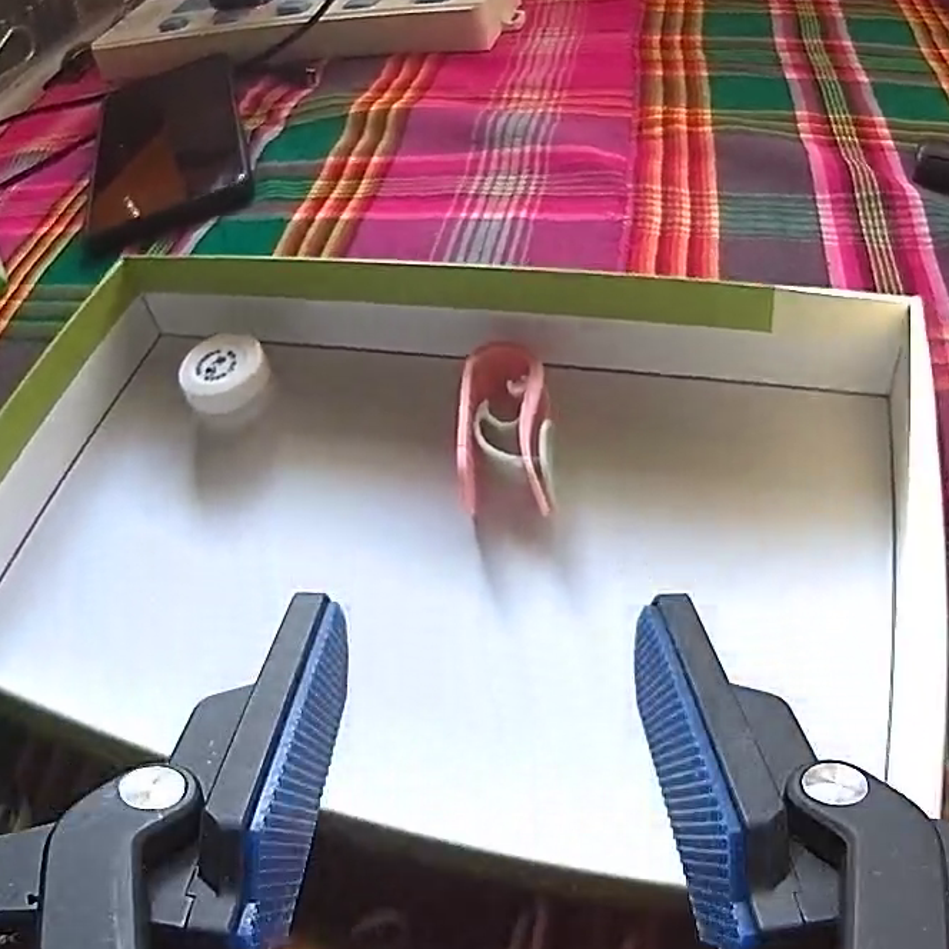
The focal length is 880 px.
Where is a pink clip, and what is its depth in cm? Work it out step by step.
Pixel: (500, 396)
Edges: (458, 429), (550, 429)
Size in pixels = 550 - 458 = 92 px
Physical size: about 2.4 cm
Distance from the camera = focal length * physical size / size in pixels = 880 * 2.4 / 92 = 23.0 cm
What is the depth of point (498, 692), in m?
0.188
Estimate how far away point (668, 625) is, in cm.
10.9
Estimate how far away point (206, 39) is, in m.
0.450
